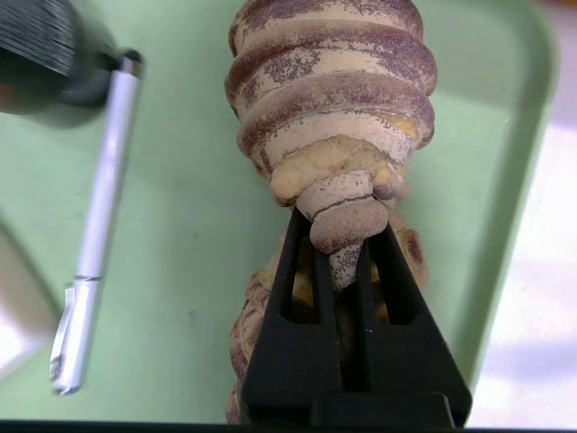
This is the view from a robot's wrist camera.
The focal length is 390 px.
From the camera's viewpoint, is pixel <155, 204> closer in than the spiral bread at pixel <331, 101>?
no

